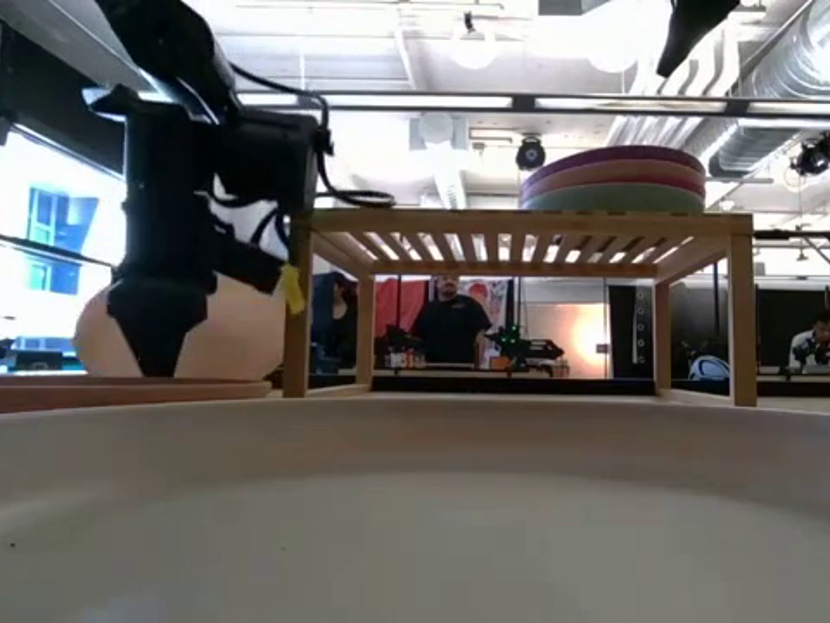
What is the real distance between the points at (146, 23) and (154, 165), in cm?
9.6
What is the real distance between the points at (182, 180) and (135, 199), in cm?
3.4
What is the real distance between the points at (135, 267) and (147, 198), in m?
0.05
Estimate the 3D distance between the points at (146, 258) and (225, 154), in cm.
9.3
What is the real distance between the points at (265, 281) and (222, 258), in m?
0.04
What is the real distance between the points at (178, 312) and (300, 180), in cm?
12.2
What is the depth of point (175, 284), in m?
0.35
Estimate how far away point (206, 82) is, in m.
0.39
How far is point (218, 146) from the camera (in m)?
0.39
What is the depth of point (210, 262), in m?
0.41
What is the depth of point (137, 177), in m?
0.39
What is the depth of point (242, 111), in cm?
41.8
